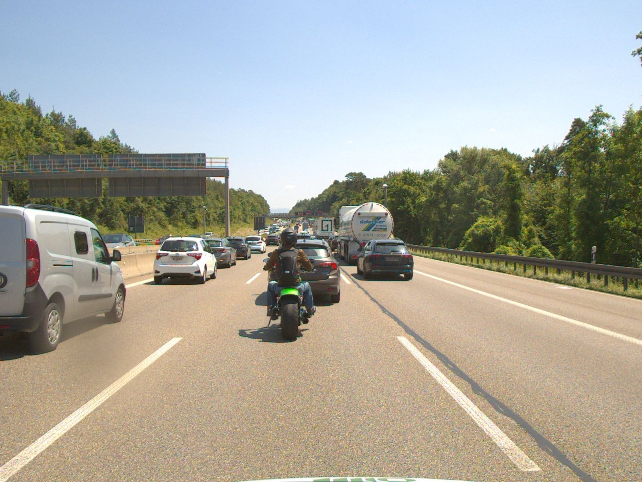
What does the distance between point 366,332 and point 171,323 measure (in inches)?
144

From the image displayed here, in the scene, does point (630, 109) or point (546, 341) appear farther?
point (630, 109)

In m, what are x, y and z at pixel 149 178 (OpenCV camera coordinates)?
(-17.02, -5.93, 64.41)

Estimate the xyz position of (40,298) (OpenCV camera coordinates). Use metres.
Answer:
(-3.57, 0.70, 8.32)

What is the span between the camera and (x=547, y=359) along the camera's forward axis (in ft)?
27.7

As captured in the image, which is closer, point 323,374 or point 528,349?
point 323,374

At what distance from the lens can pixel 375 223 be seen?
1402 inches

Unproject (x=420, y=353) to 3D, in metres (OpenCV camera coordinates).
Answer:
(1.36, 1.46, 8.78)

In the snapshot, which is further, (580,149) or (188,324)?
(580,149)

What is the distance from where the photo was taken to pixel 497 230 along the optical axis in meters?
67.5

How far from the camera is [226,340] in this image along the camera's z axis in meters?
9.69

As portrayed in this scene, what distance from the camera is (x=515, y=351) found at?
9.02m

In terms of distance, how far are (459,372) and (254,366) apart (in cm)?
242

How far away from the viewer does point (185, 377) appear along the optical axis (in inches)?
284

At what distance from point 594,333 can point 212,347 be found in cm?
629

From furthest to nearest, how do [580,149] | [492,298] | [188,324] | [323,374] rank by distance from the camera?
[580,149] → [492,298] → [188,324] → [323,374]

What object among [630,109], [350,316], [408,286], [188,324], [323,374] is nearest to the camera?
[323,374]

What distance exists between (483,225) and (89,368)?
64.1 metres

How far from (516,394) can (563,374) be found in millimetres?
1381

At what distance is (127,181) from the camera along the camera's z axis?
64001 millimetres

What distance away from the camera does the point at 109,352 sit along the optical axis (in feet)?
29.0

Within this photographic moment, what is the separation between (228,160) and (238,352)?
56.4 m

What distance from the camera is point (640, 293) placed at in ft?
61.2
